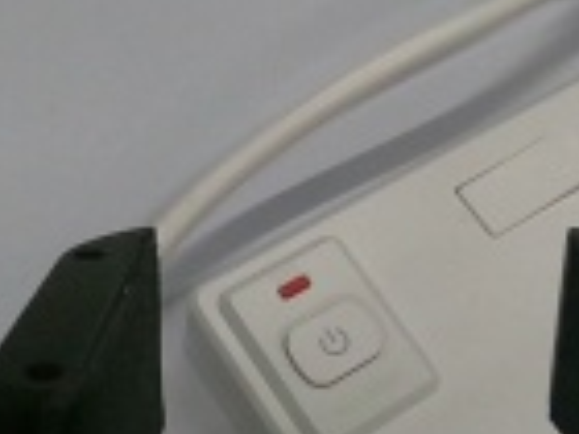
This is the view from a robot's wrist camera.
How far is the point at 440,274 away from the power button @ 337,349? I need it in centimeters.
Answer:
3 centimeters
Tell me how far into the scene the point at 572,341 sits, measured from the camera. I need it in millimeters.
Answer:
Maybe 110 millimeters.
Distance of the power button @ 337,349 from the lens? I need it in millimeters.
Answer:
171 millimeters from the camera.
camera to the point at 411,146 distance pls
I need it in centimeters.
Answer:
I'd say 23 centimeters.
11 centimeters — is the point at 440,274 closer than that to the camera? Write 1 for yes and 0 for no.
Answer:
0
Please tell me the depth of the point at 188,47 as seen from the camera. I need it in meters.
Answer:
0.24 meters from the camera.
